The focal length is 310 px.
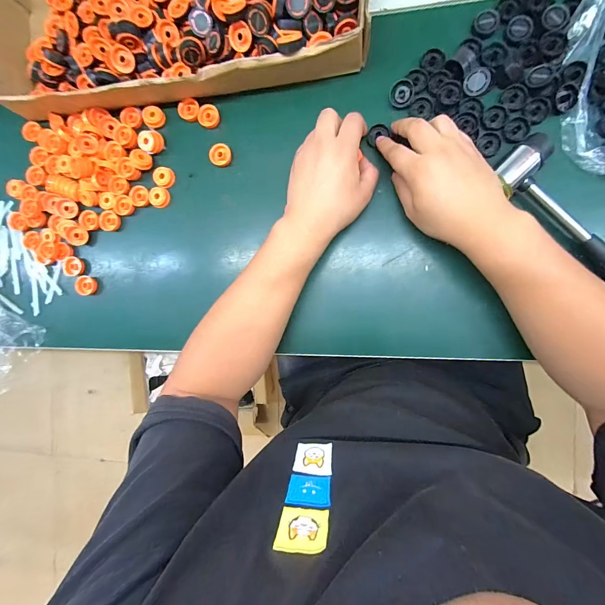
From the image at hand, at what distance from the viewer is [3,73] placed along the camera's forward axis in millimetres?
379

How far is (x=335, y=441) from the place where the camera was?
0.324m

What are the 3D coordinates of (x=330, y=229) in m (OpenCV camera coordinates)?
(0.028, -0.075, 0.311)

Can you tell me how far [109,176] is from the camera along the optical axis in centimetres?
39.6

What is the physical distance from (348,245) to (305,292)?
0.076 m

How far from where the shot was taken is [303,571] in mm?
188

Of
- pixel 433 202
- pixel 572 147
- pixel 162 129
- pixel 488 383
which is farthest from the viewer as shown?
pixel 488 383

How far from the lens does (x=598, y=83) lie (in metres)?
0.316

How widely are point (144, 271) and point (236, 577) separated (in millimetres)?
347

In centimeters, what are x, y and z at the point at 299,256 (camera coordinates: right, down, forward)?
(-0.4, -4.7, 31.2)

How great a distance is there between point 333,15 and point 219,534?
0.488 meters

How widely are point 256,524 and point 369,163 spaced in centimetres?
35.3

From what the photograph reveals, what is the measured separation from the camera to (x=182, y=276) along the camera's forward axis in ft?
1.317

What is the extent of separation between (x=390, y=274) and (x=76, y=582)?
1.183ft

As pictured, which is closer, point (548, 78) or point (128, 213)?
point (548, 78)

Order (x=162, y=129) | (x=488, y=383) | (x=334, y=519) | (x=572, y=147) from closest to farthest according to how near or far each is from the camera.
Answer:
(x=334, y=519) < (x=572, y=147) < (x=162, y=129) < (x=488, y=383)

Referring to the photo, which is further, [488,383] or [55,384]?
[55,384]

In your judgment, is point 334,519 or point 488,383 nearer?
point 334,519

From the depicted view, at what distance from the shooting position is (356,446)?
318 mm

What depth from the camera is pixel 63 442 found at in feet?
4.377

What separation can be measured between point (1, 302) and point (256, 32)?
1.561 feet

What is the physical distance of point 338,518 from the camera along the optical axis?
0.743 ft

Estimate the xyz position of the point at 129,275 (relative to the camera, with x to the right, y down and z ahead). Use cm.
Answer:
(-23.2, -3.7, 40.9)
